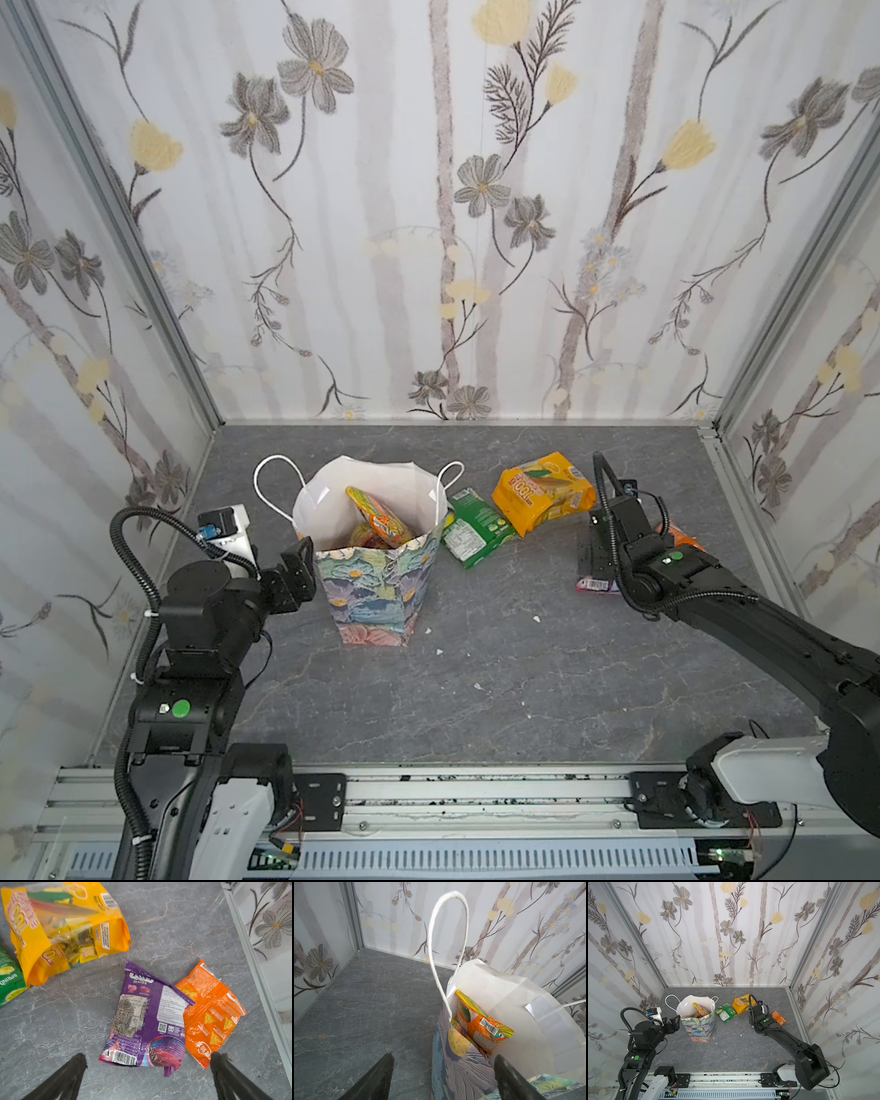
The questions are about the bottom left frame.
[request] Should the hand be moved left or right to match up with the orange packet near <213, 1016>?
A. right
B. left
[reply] A. right
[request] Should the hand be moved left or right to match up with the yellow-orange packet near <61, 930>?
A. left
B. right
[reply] A. left
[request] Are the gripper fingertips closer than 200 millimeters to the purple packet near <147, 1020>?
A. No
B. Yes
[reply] B. Yes
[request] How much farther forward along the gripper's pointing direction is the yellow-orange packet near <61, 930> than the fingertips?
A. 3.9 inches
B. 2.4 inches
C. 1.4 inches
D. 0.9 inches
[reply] A. 3.9 inches
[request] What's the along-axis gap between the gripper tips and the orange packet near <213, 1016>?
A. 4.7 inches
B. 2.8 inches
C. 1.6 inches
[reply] A. 4.7 inches
